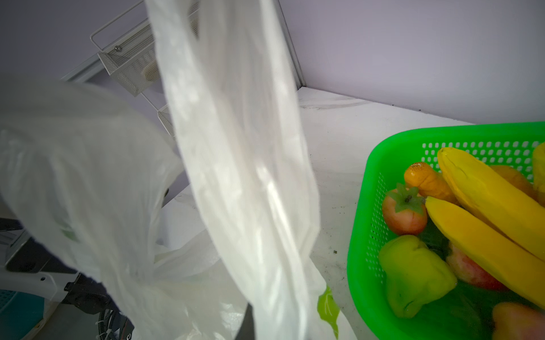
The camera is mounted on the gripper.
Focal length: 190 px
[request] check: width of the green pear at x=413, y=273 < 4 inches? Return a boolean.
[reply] True
